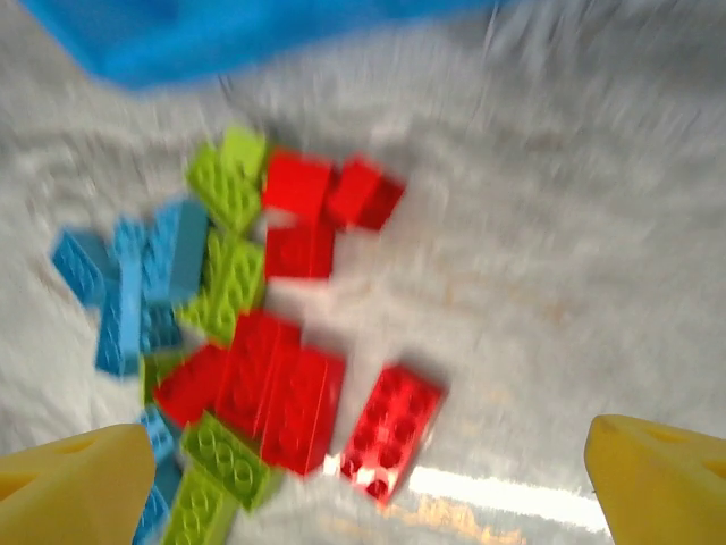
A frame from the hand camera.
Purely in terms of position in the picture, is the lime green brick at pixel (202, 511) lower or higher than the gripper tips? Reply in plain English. The lime green brick at pixel (202, 511) is lower in the picture.
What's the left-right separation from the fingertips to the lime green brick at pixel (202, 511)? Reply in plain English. Seen from the wrist camera, the lime green brick at pixel (202, 511) is offset from the fingertips by 0.098 m to the left.
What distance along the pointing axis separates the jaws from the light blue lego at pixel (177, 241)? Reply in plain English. Ignoring sideways offset, the light blue lego at pixel (177, 241) is ahead of the fingertips along the gripper's pointing direction by 0.181 m.
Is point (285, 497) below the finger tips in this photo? Yes.
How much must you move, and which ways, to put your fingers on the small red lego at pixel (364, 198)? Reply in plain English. The displacement from the fingertips to the small red lego at pixel (364, 198) in the end-effector frame is 0.000 m to the left, 0.013 m up and 0.139 m forward.
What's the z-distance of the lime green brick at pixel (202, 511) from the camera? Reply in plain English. The z-distance from the camera to the lime green brick at pixel (202, 511) is 0.265 m.
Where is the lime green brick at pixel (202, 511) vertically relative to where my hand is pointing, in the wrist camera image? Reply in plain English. Aligning the fingers with the lime green brick at pixel (202, 511), as seen in the wrist camera, takes a vertical move of 0.171 m down.
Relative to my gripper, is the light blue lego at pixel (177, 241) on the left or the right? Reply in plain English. The lateral correction needed for the light blue lego at pixel (177, 241) is to the left.
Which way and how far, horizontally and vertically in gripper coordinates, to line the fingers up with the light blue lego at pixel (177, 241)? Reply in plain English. The in-plane displacement from the gripper axis to the light blue lego at pixel (177, 241) amounts to 0.114 m to the left and 0.025 m down.
